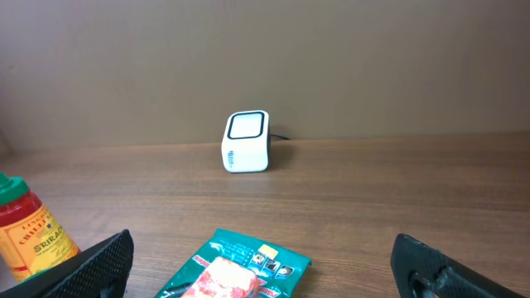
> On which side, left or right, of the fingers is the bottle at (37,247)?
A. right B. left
B
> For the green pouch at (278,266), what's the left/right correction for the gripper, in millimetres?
17 mm right
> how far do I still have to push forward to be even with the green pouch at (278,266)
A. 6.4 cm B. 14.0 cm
B
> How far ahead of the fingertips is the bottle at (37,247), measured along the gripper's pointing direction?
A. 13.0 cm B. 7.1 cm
A
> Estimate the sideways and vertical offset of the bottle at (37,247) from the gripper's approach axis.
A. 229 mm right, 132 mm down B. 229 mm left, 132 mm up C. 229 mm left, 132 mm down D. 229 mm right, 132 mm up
C
